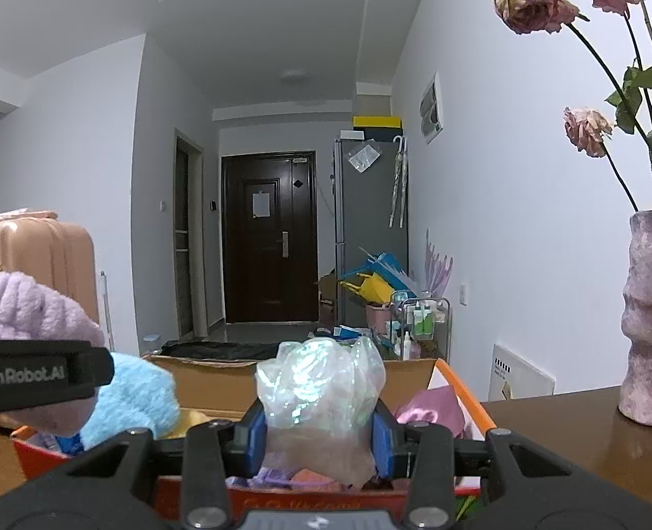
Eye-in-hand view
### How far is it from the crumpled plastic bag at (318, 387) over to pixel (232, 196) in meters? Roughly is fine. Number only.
4.7

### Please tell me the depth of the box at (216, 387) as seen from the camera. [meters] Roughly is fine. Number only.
0.4

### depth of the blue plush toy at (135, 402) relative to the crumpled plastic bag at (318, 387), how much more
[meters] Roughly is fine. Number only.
0.1

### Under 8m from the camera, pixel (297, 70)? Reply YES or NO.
YES

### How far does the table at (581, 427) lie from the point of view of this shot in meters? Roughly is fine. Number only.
0.3

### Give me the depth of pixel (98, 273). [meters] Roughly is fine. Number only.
2.4

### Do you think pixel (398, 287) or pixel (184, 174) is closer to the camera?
pixel (398, 287)

